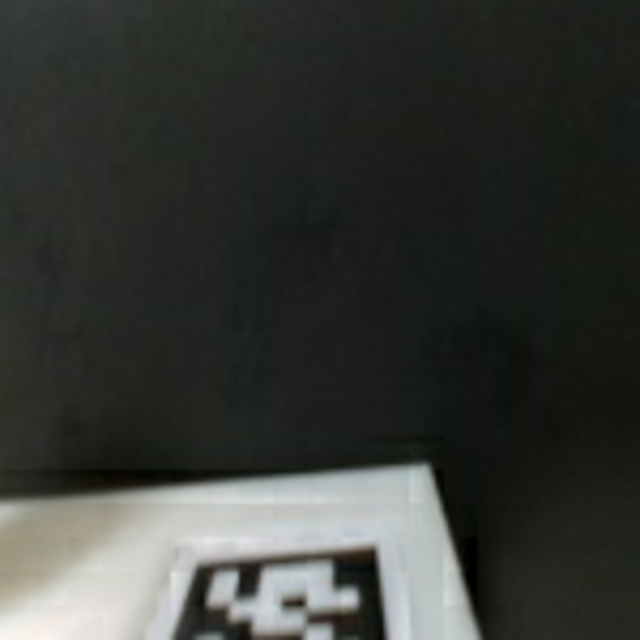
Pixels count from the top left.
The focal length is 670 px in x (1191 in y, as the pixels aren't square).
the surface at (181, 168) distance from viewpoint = 88 mm.
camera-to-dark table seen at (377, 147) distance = 87 mm.
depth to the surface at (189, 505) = 84 mm.
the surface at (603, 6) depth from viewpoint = 84 mm.
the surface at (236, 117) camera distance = 87 mm.
